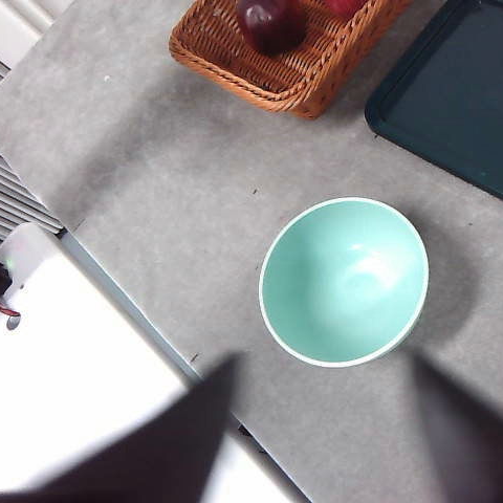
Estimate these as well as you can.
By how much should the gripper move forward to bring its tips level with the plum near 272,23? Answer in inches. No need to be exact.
roughly 15 in
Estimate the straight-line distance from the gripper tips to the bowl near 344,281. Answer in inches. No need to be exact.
roughly 10 in
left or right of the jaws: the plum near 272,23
left
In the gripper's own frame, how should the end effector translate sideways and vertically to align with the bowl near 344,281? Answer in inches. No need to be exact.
1 in to the right, 3 in down
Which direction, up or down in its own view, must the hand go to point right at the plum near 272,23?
up
